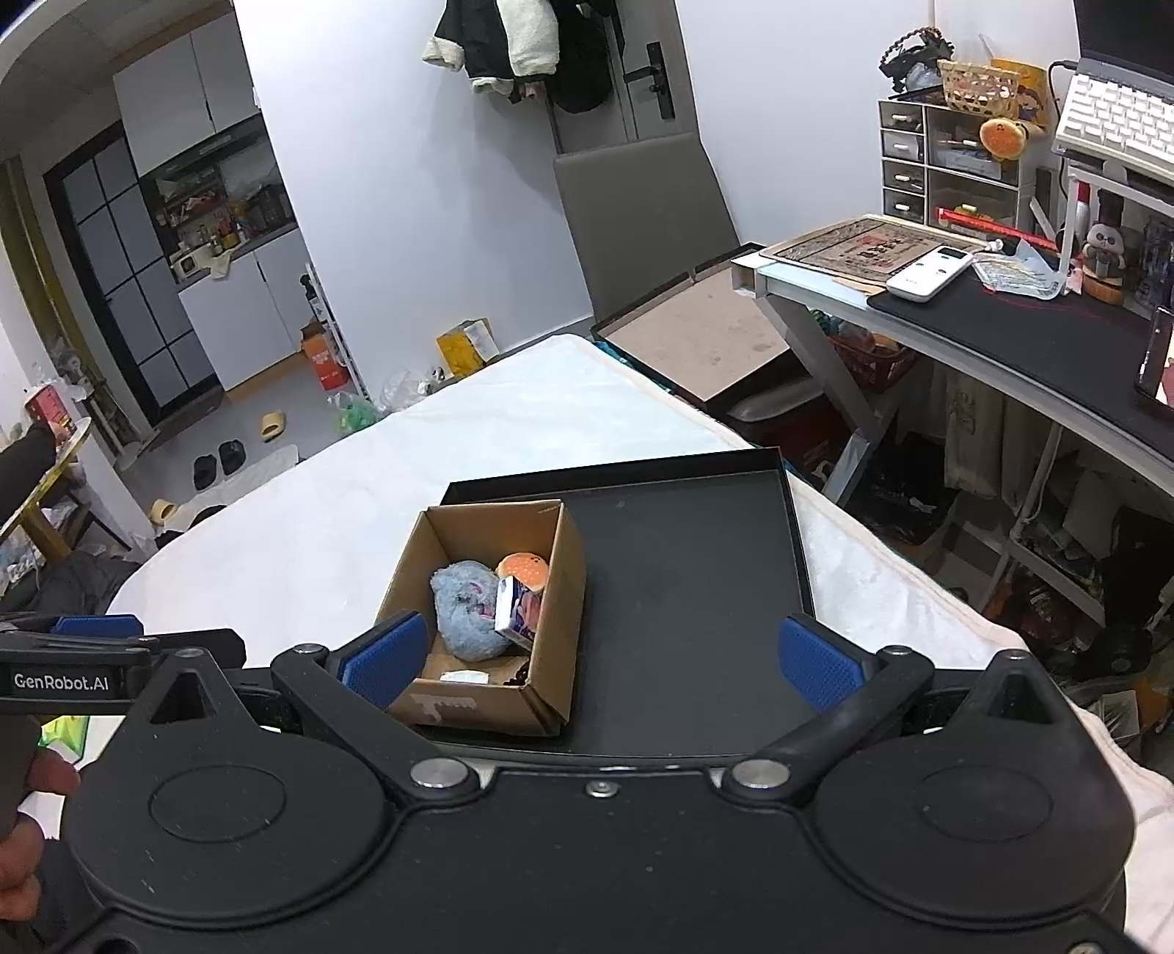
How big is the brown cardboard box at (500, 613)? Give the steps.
True span ≈ 17.0 cm
Opposite edges: (383, 601), (580, 622)
Span in the image = √((580 − 383)² + (622 − 601)²) = 198 px
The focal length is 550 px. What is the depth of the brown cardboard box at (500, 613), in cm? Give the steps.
Distance = focal length × true span ÷ span in the image = 550 × 17.0 ÷ 198 = 47.2 cm
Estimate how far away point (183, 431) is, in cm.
239.2
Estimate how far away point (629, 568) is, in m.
0.535
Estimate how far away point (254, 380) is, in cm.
249.0
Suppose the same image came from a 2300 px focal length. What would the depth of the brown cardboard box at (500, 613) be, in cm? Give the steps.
Distance = focal length × true span ÷ span in the image = 2300 × 17.0 ÷ 198 = 197.5 cm
